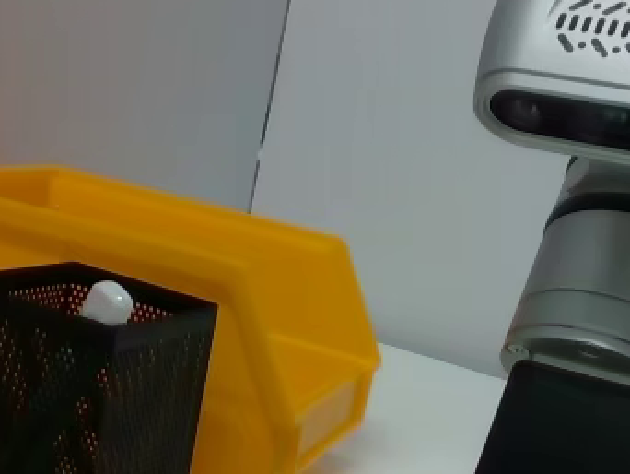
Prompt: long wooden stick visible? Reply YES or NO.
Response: NO

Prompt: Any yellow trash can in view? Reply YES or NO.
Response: YES

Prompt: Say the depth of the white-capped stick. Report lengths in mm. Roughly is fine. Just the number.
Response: 377

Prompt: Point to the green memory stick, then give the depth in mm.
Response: Not in frame

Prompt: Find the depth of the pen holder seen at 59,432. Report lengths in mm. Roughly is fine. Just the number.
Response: 387

